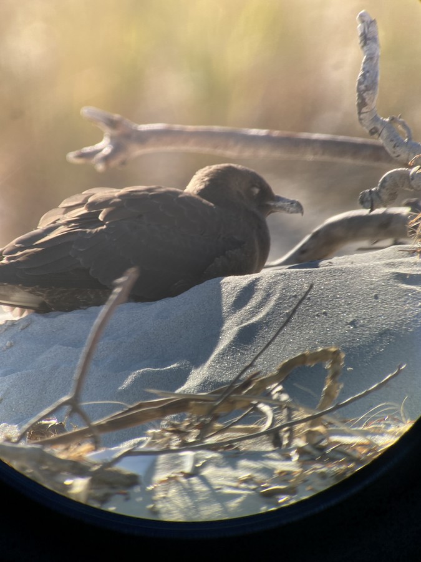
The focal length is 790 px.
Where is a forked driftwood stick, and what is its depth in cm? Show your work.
Location: (217, 142)
Edges: (70, 152), (387, 152)
Span in pixels = 387 - 70 = 317 px
Physical span: about 29.0 cm
Distance from the camera = focal length * physical span / span in pixels = 790 * 29.0 / 317 = 72.3 cm
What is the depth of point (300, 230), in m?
0.795
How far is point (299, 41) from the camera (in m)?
0.721
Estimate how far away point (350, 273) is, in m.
0.768
